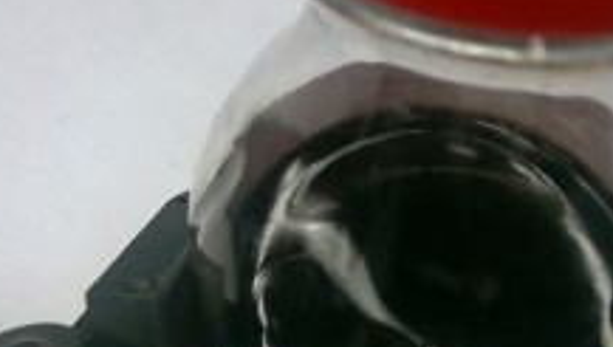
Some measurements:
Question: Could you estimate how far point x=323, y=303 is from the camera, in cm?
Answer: 6.7

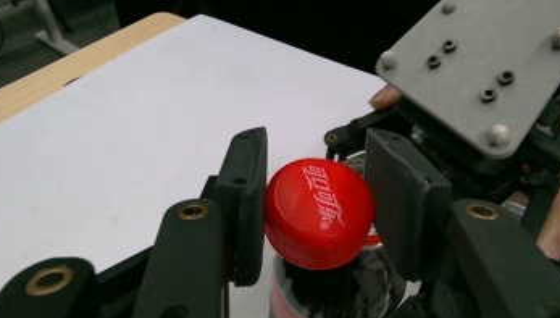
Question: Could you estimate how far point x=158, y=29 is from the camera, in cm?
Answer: 63.1

